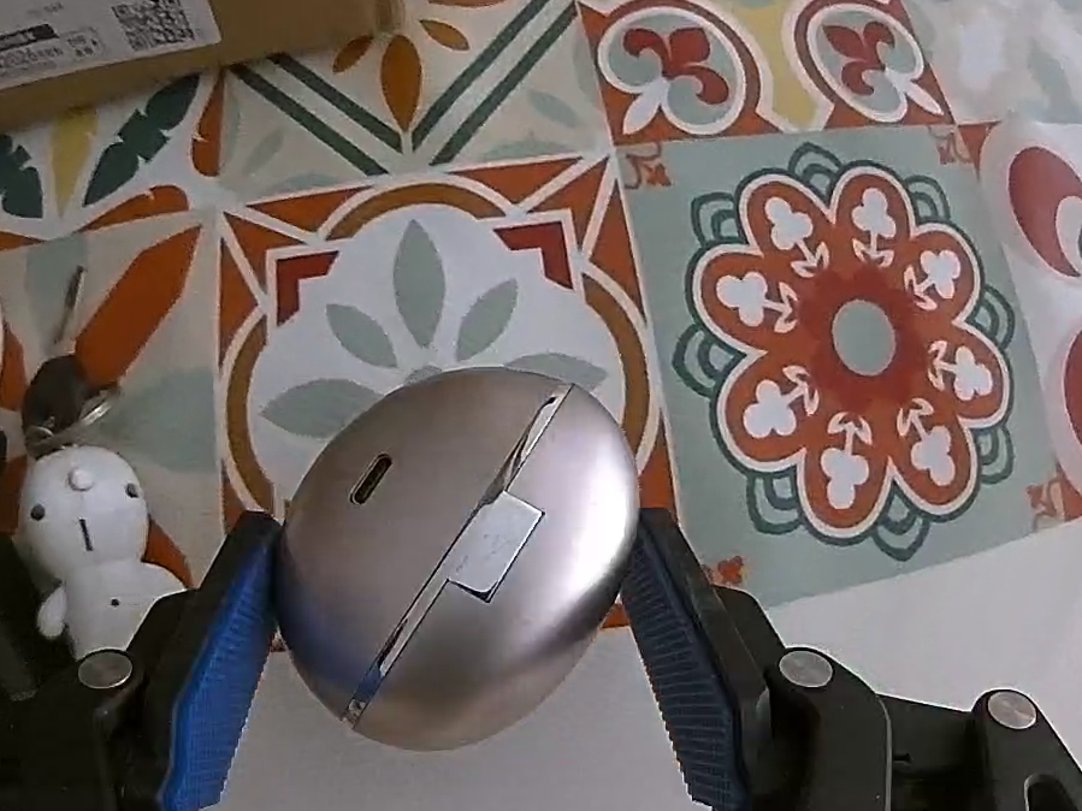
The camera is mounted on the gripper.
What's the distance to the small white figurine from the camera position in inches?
4.8
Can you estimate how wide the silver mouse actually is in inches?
1.9
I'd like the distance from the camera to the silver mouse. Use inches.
3.8
